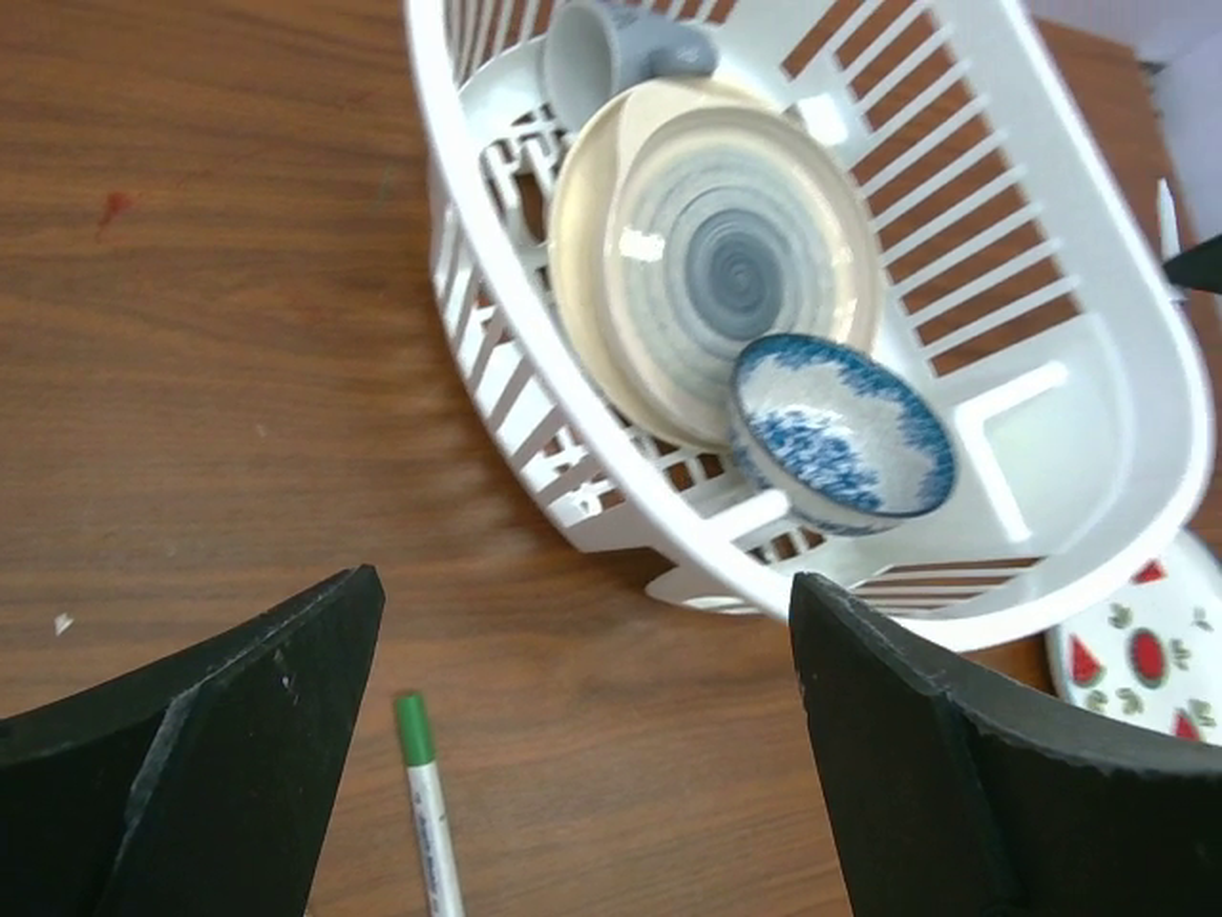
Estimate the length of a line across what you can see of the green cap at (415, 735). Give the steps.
Real span ≈ 3.0 cm
Edges: (407, 697), (421, 764)
Span in pixels = sqrt((421 - 407)^2 + (764 - 697)^2) = 68 px
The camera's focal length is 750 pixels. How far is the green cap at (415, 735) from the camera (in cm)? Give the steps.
Depth = focal length * real span / span in pixels = 750 * 3.0 / 68 = 33.1 cm
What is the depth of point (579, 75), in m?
0.42
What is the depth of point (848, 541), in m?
0.44
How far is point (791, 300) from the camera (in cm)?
43.0
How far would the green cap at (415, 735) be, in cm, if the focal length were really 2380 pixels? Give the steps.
Depth = focal length * real span / span in pixels = 2380 * 3.0 / 68 = 105.0 cm
